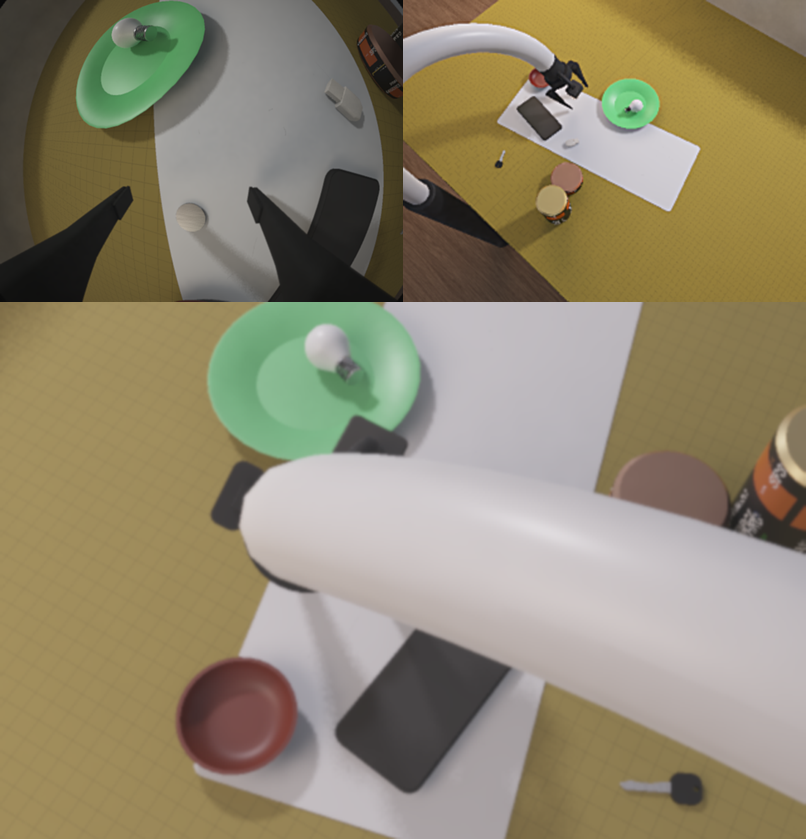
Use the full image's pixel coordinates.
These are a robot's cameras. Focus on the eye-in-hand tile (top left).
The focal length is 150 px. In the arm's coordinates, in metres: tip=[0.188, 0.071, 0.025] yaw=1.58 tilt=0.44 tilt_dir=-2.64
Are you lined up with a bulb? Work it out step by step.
Bulb: at (132, 33)
Spot straight below the gripper: (195, 190)
Gap right in the picture ≈ -0.056 m
Gap up in the picture ≈ 0.143 m
Picture right, in the arm's axes = (cos(yaw), sin(yaw)) = (cos(1.58), sin(1.58)) = (-0.009, 1.000)
Picture up, in the arm's axes = (-sin(yaw), cos(yaw)) = (-1.000, -0.009)
Move = gap right × picture right + gap up × picture up = -0.056 × (-0.009, 1.000) + 0.143 × (-1.000, -0.009) = (-0.142, -0.057) m
New position = tip + move = (0.188, 0.071) + (-0.142, -0.057) = (0.046, 0.014) m
Length of the move = √((-0.142)² + (-0.057)²) = 0.153 m
Lined up (within 0.02 m)? 0.153 ≥ 0.02, so no
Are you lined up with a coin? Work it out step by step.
Coin: at (190, 217)
Spot straight below the gripper: (195, 190)
Gap right in the picture ≈ -0.003 m
Gap up in the picture ≈ -0.020 m
Picture right, in the arm's axes = (cos(yaw), sin(yaw)) = (cos(1.58), sin(1.58)) = (-0.009, 1.000)
Picture up, in the arm's axes = (-sin(yaw), cos(yaw)) = (-1.000, -0.009)
Move = gap right × picture right + gap up × picture up = -0.003 × (-0.009, 1.000) + (-0.020) × (-1.000, -0.009) = (0.020, -0.003) m
New position = tip + move = (0.188, 0.071) + (0.020, -0.003) = (0.208, 0.068) m
Length of the move = √(0.020² + (-0.003)²) = 0.02022 m
Lined up (within 0.02 m)? 0.02022 ≥ 0.02, so no
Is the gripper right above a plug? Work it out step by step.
Plug: at (344, 100)
Spot straight below the gripper: (195, 190)
Gap right in the picture ≈ 0.121 m
Gap up in the picture ≈ 0.065 m
Picture right, in the arm's axes = (cos(yaw), sin(yaw)) = (cos(1.58), sin(1.58)) = (-0.009, 1.000)
Picture up, in the arm's axes = (-sin(yaw), cos(yaw)) = (-1.000, -0.009)
Move = gap right × picture right + gap up × picture up = 0.121 × (-0.009, 1.000) + 0.065 × (-1.000, -0.009) = (-0.066, 0.120) m
New position = tip + move = (0.188, 0.071) + (-0.066, 0.120) = (0.122, 0.191) m
Length of the move = √((-0.066)² + 0.120²) = 0.137 m
Lined up (within 0.02 m)? 0.137 ≥ 0.02, so no
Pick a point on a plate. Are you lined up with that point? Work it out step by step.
Plate: at (139, 67)
Spot straight below the gripper: (195, 190)
Gap right in the picture ≈ -0.057 m
Gap up in the picture ≈ 0.114 m
Picture right, in the arm's axes = (cos(yaw), sin(yaw)) = (cos(1.58), sin(1.58)) = (-0.009, 1.000)
Picture up, in the arm's axes = (-sin(yaw), cos(yaw)) = (-1.000, -0.009)
Move = gap right × picture right + gap up × picture up = -0.057 × (-0.009, 1.000) + 0.114 × (-1.000, -0.009) = (-0.113, -0.058) m
New position = tip + move = (0.188, 0.071) + (-0.113, -0.058) = (0.075, 0.013) m
Length of the move = √((-0.113)² + (-0.058)²) = 0.127 m
Lined up (within 0.02 m)? 0.127 ≥ 0.02, so no
